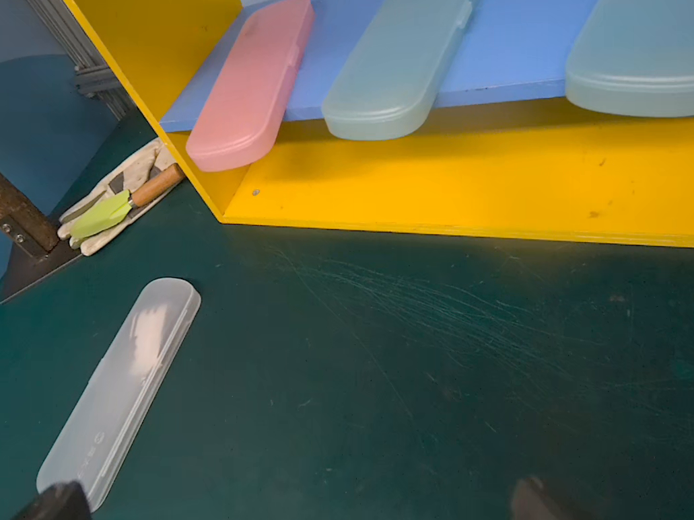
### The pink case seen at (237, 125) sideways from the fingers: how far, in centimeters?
Left 4.9 cm.

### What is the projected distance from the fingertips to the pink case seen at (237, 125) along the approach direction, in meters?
0.308 m.

